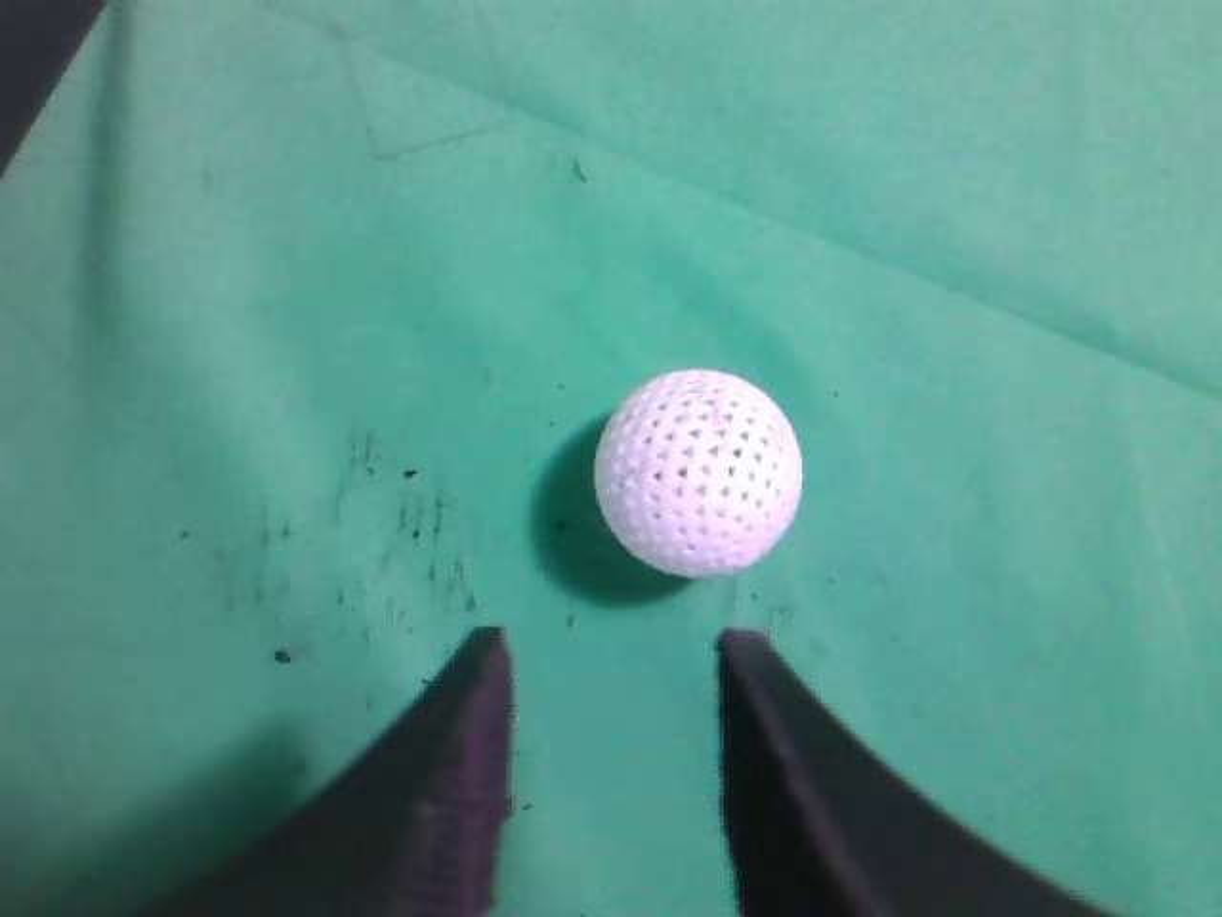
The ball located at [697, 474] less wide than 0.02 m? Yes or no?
No
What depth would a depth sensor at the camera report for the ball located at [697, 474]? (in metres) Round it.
Around 0.17 m
